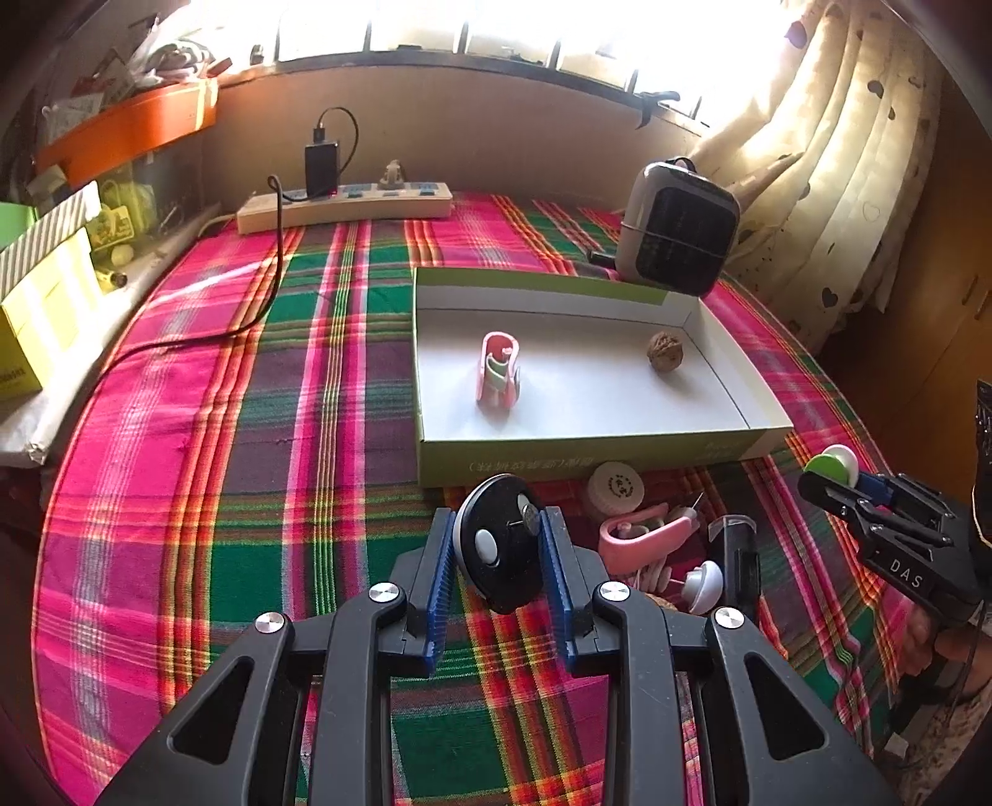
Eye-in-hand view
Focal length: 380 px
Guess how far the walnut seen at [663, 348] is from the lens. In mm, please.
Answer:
About 249 mm.
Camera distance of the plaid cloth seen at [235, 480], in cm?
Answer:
15.5 cm from the camera.
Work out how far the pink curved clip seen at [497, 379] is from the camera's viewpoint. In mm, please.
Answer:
Its depth is about 206 mm.
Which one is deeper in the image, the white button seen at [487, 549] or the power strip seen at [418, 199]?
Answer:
The more distant is the power strip.
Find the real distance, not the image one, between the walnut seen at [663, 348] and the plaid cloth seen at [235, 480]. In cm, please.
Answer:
Just about 27.5 cm.
